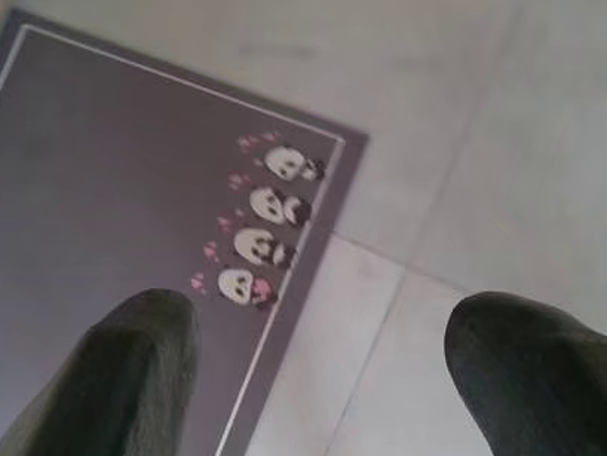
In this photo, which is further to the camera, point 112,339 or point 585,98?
point 585,98

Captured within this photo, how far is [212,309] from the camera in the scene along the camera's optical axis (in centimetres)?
67.7

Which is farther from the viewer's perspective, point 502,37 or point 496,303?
point 502,37

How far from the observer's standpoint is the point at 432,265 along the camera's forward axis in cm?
68.5

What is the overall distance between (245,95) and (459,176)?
26.9cm

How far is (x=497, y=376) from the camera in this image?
8.4 centimetres

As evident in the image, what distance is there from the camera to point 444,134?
0.710 metres

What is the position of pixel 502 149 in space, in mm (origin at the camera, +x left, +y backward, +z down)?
(-228, -706, -90)

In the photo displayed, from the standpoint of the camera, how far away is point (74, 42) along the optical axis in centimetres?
76.0

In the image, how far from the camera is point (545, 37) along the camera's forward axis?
2.410 feet

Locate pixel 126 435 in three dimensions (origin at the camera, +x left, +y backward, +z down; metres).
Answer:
(0.018, -0.060, 0.021)

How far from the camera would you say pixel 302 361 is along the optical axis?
667 millimetres

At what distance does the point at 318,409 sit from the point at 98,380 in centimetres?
62.3

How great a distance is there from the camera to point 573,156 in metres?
0.705

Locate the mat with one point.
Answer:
[79, 260]

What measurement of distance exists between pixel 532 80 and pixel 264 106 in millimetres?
315

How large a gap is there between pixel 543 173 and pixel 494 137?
69 millimetres

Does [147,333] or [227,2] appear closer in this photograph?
[147,333]
